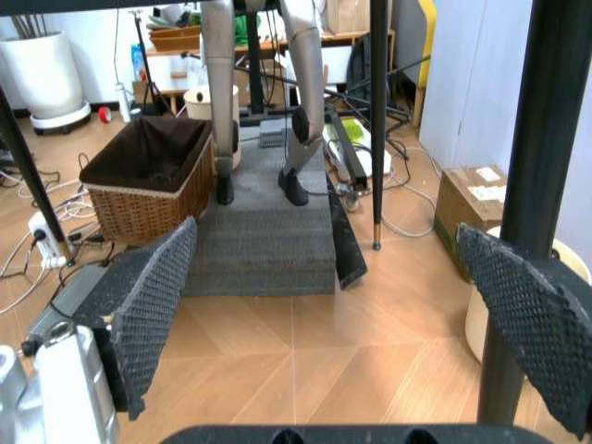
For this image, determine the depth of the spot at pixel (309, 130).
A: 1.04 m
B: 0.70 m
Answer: A: 1.04 m
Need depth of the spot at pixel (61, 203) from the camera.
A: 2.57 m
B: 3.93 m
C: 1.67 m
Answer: C: 1.67 m
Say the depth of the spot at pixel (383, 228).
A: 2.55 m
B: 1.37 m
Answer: B: 1.37 m
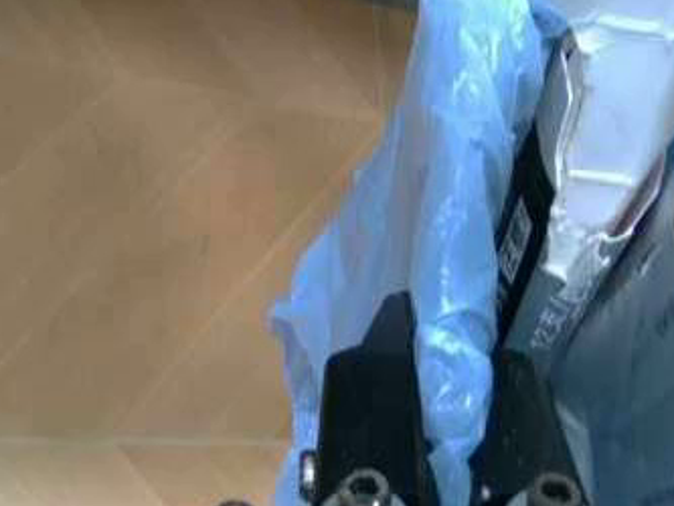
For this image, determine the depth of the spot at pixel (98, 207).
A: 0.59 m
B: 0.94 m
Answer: B: 0.94 m
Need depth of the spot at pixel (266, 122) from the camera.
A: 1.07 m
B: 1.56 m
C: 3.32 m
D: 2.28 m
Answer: A: 1.07 m
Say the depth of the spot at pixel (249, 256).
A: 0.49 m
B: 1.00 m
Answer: B: 1.00 m
